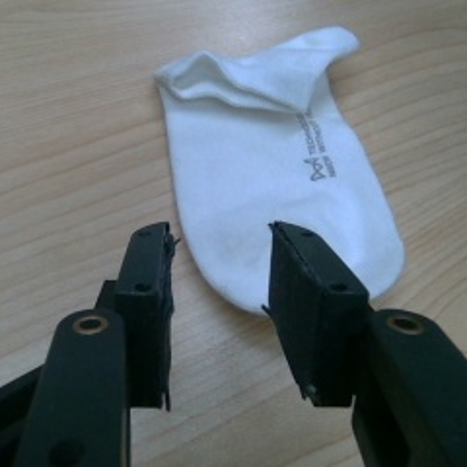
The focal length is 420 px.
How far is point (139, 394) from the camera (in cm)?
8.0
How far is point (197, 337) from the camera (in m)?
0.143
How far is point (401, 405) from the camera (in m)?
0.058
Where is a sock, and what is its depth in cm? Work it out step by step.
Location: (269, 162)
Endpoints: (175, 195), (366, 159)
Apparent size = sqrt((366 - 175)^2 + (195 - 159)^2) = 194 px
Physical size ≈ 8.2 cm
Distance from the camera = focal length * physical size / apparent size = 420 * 8.2 / 194 = 17.8 cm
